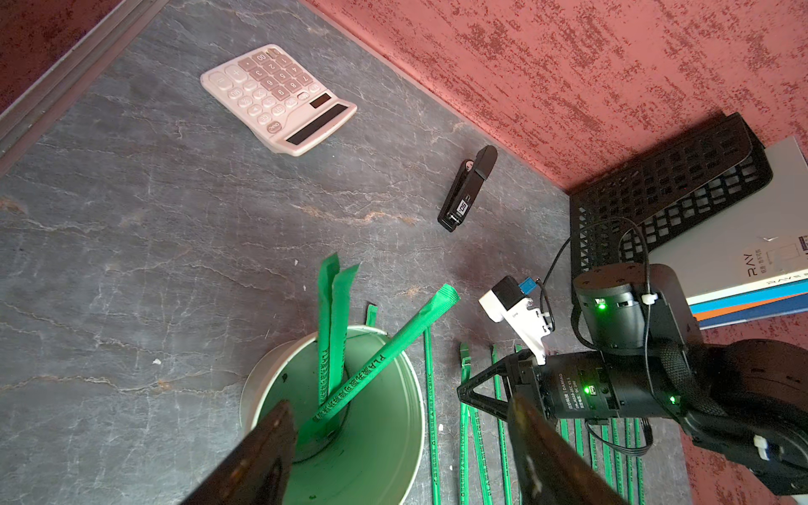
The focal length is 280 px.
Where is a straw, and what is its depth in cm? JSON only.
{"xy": [444, 299], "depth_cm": 15.7}
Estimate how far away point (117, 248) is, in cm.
25.2
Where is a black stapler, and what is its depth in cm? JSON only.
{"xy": [475, 171], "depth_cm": 45.1}
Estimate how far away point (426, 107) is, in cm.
51.0
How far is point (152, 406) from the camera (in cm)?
23.6
